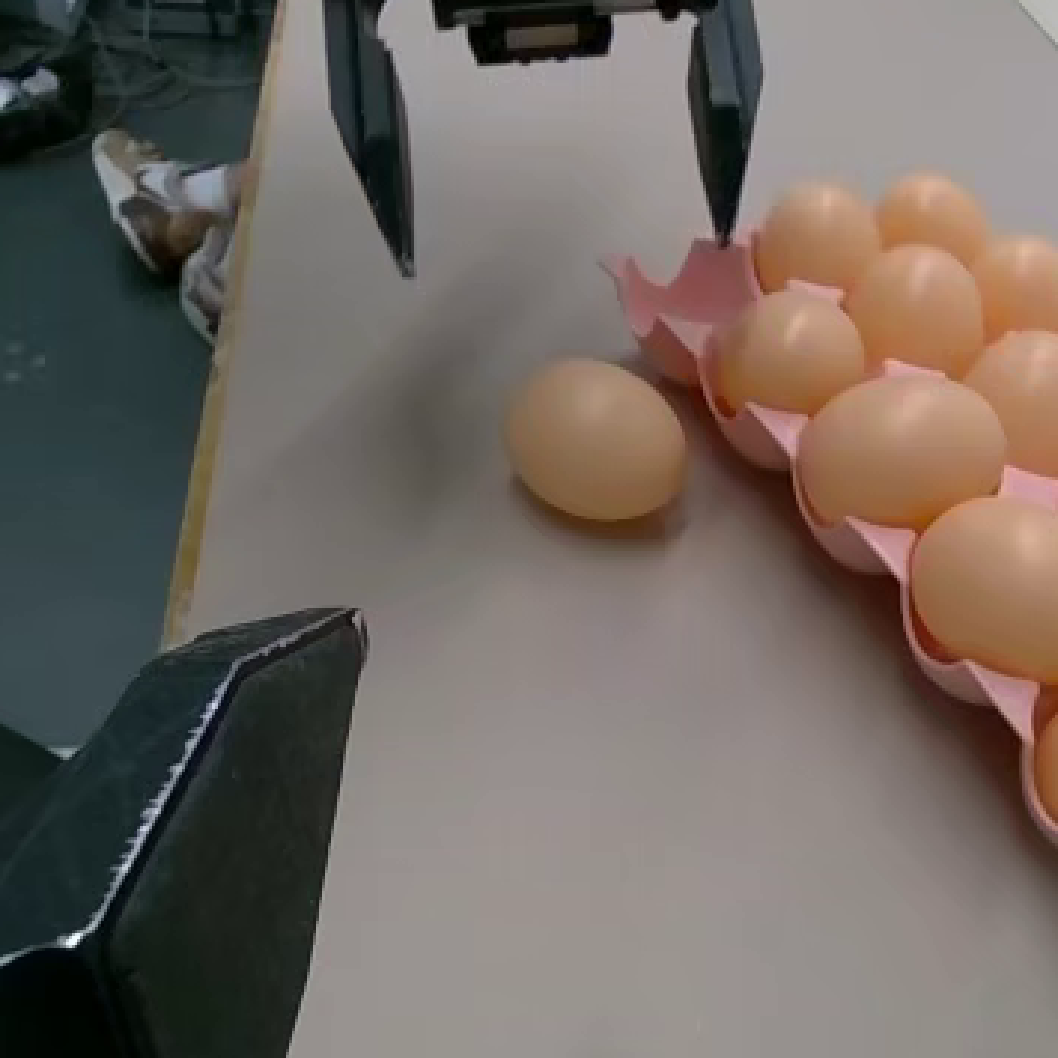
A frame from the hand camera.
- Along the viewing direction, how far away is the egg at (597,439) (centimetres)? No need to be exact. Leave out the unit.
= 29
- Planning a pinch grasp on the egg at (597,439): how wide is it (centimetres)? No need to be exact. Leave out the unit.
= 5
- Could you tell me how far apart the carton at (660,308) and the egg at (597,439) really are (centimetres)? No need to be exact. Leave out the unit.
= 8
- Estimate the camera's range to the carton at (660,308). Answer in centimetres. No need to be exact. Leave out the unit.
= 35
